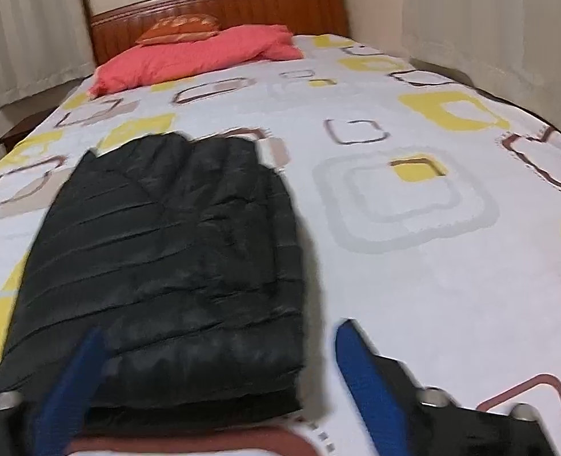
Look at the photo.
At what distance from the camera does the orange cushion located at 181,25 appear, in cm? About 129.7 centimeters
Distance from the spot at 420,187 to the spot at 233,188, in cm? About 28.3 centimeters
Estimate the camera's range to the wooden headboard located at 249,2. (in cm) About 155.9 centimeters
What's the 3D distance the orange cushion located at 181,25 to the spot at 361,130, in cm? About 110.7 centimeters
